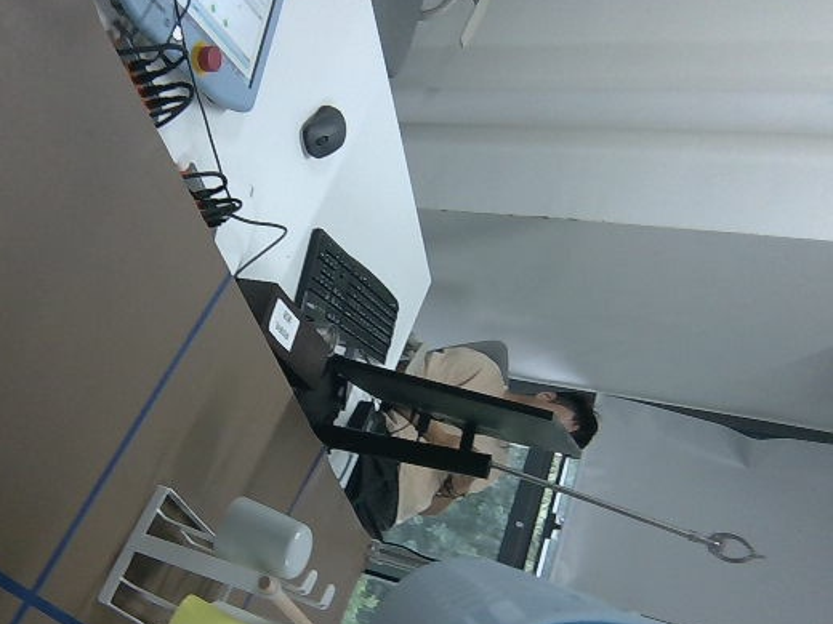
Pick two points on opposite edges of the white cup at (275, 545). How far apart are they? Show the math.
Actual size: about 10.0 cm
Edges: (222, 522), (309, 560)
Size in pixels = sqrt((309 - 222)^2 + (560 - 522)^2) = 95 px
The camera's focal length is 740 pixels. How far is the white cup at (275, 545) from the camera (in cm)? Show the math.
Depth = focal length * actual size / size in pixels = 740 * 10.0 / 95 = 77.9 cm
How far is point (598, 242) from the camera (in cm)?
230.9
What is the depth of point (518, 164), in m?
2.44
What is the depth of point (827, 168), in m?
2.10
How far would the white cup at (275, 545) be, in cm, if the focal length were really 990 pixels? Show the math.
Depth = focal length * actual size / size in pixels = 990 * 10.0 / 95 = 104.2 cm
